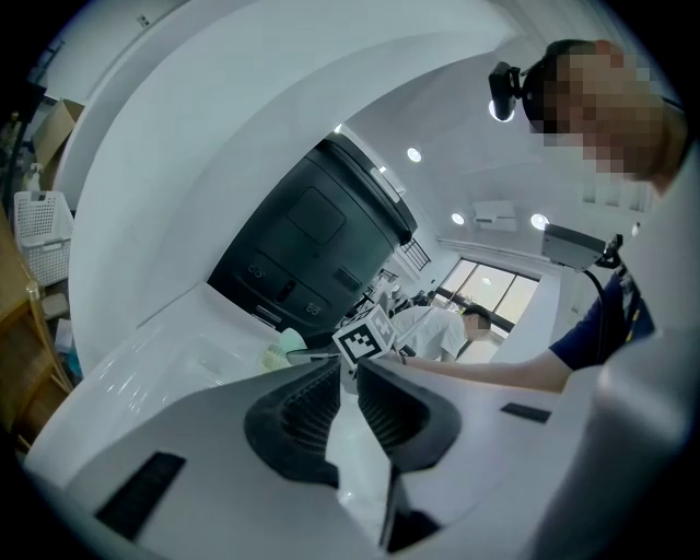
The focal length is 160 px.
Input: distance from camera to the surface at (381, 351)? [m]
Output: 0.231 m.
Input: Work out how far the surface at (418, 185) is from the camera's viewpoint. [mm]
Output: 4833 mm.
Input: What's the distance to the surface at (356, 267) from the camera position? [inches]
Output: 22.6 in.
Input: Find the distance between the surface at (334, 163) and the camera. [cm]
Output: 44.3 cm.
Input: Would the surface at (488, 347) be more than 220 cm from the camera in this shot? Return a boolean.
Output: True
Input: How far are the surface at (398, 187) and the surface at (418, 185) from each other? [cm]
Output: 66.6 cm.
